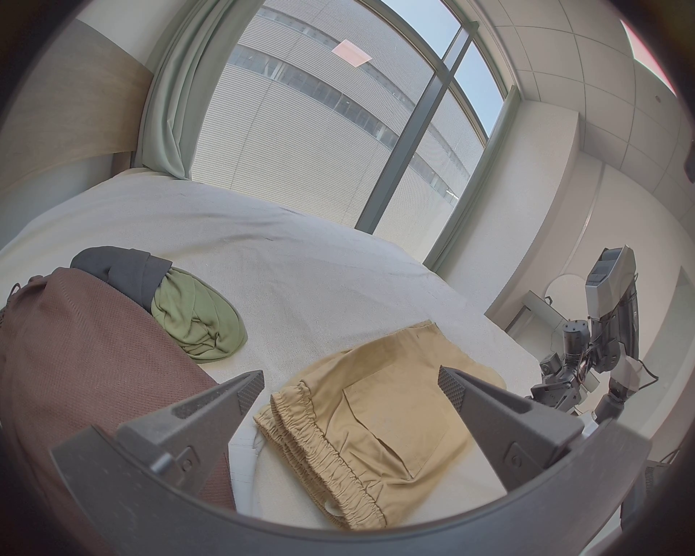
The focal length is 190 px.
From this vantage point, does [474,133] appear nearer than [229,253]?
No

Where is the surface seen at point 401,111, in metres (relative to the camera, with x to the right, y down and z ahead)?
(0.418, -1.297, 1.117)

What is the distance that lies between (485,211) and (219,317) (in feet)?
7.61

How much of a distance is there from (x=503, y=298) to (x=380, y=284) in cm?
209.2

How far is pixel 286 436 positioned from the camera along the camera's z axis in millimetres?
124

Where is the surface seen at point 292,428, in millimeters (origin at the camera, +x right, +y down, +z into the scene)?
(-45, 120, 123)

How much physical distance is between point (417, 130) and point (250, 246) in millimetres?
1488

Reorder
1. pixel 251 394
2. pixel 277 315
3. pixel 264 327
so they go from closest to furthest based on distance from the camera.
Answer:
pixel 251 394
pixel 264 327
pixel 277 315

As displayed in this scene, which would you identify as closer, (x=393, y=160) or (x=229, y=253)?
(x=229, y=253)

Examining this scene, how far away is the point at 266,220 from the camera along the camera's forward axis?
649 mm

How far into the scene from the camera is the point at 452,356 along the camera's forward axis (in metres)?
0.40

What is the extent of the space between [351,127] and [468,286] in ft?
6.07

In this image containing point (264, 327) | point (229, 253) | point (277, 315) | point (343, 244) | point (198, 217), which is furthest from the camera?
point (343, 244)

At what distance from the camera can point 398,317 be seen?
47.0 cm

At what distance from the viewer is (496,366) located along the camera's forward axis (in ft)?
1.54

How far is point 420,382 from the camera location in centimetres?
26.1

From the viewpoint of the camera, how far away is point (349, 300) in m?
0.43

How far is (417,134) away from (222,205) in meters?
1.41

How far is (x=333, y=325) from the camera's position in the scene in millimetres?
330

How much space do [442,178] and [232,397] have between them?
2.09m

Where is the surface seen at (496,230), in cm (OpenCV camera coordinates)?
(154.2, -50.7, 159.6)

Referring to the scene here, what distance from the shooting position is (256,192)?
3.322 ft

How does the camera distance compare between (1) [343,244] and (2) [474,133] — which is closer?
(1) [343,244]
